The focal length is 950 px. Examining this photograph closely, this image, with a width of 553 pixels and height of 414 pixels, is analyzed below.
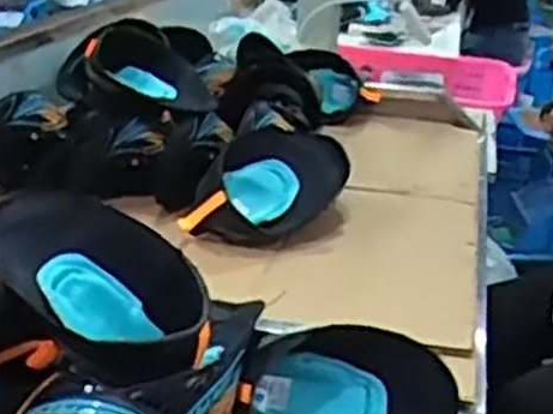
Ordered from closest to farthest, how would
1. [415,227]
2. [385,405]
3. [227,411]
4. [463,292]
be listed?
[227,411] → [385,405] → [463,292] → [415,227]

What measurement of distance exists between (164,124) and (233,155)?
0.421ft

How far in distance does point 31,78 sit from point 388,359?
34.41 inches

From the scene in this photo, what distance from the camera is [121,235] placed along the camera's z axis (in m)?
0.70

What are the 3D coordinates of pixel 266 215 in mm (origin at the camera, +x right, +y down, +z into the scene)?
(-11, 10, 1113)

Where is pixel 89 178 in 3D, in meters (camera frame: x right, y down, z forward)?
(-0.241, -0.037, 1.215)

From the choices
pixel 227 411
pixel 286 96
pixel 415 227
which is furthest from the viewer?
pixel 286 96

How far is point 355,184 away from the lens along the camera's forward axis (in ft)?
4.31

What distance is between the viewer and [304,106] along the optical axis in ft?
4.68

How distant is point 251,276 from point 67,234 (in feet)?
1.42

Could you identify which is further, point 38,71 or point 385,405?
point 38,71

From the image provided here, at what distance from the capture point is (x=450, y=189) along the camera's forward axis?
4.511ft

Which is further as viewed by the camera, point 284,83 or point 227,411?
point 284,83

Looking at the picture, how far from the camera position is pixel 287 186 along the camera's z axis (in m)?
1.13

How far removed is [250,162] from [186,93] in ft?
0.51

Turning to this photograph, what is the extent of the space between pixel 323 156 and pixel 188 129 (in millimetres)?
180

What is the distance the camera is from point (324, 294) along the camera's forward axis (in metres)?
1.09

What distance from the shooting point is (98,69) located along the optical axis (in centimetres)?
118.6

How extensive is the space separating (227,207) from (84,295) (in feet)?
1.27

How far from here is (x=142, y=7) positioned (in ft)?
8.03

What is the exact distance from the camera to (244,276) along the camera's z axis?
1105mm

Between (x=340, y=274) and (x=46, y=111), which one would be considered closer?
(x=340, y=274)

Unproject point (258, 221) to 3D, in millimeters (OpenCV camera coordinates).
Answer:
(-21, 17, 1111)
